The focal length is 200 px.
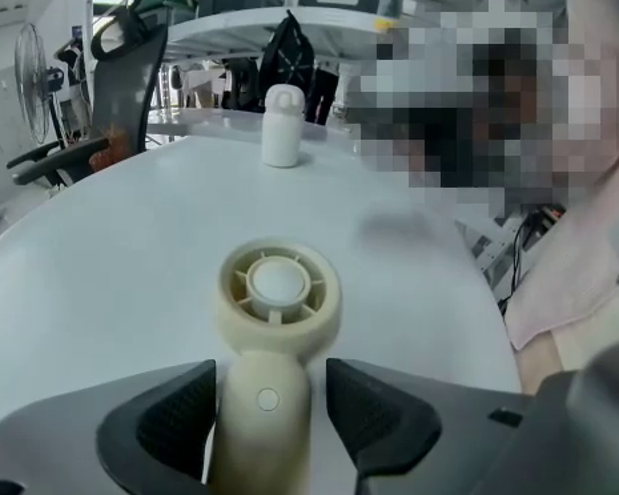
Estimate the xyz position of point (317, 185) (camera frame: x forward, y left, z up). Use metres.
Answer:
(0.318, -0.014, 0.098)

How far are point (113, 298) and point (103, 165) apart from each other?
64.7 centimetres

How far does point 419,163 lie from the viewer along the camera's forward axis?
0.136 m

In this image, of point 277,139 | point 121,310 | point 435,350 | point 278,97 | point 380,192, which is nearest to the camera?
point 121,310

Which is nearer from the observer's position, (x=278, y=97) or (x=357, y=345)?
(x=357, y=345)

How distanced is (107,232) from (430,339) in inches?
12.70

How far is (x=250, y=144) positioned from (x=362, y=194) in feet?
0.989

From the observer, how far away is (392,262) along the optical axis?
20.9 centimetres

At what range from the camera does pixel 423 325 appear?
0.510 feet

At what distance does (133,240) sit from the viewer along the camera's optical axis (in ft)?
0.486

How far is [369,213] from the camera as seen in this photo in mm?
283

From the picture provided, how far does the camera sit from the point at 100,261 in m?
0.120

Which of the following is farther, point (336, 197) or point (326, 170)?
point (326, 170)

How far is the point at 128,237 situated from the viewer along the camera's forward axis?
14.9 centimetres

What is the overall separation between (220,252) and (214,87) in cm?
314.1

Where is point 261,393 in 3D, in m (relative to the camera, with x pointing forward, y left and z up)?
(0.063, 0.016, -0.056)

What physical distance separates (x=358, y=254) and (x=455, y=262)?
0.151 metres

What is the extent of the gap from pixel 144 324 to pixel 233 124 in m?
0.848

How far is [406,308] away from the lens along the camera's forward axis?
0.166 metres

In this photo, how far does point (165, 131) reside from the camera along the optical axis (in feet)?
2.132

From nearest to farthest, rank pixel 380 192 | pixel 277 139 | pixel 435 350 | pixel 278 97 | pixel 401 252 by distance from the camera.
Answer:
pixel 435 350 → pixel 401 252 → pixel 278 97 → pixel 277 139 → pixel 380 192

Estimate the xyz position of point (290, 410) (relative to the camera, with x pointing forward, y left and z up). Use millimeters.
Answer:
(62, 5, -62)

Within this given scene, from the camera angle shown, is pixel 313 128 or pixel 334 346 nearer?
pixel 334 346
